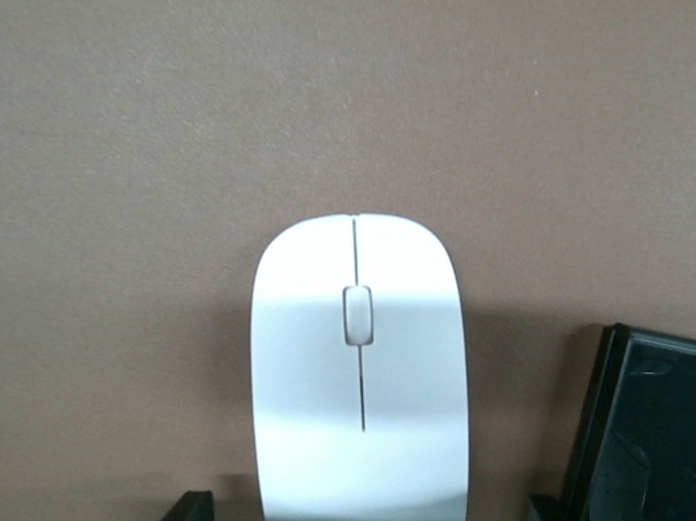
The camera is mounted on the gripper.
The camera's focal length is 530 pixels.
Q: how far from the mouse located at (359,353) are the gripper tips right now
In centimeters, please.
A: 5.2 cm.
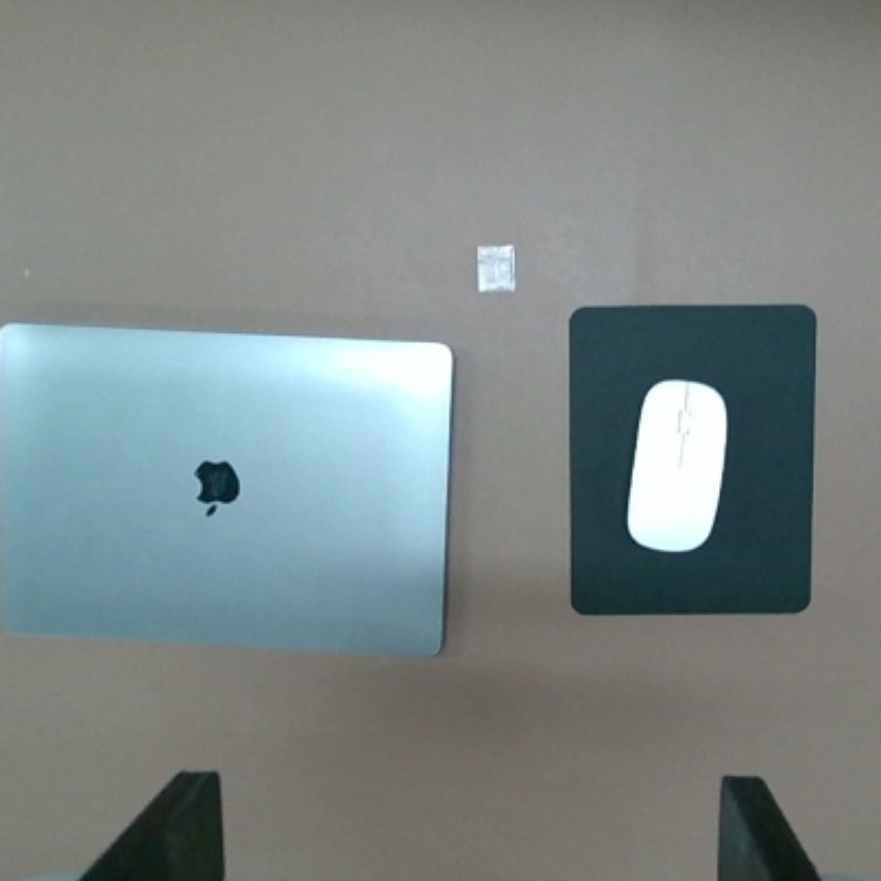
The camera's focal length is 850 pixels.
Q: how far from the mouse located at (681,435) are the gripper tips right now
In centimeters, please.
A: 42.6 cm.
